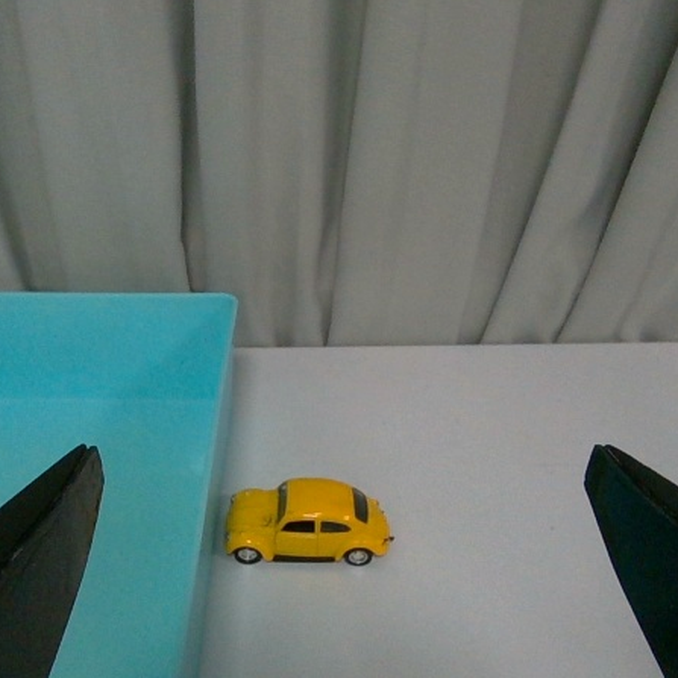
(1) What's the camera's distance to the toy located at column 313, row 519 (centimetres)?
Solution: The toy located at column 313, row 519 lies at roughly 37.1 centimetres from the camera.
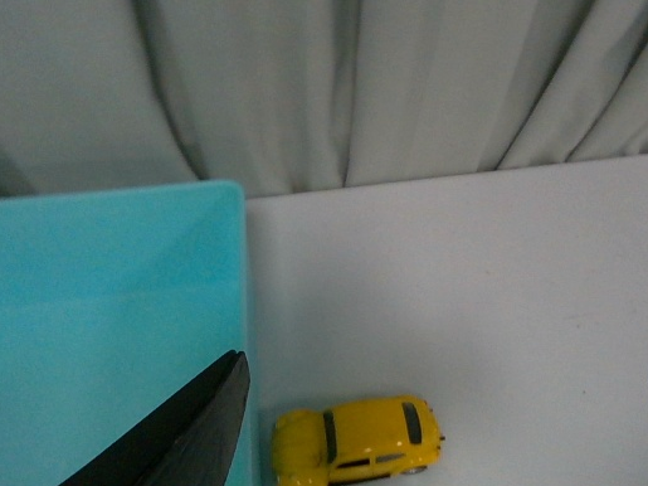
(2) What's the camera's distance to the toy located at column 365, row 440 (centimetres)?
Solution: The toy located at column 365, row 440 lies at roughly 28.9 centimetres from the camera.
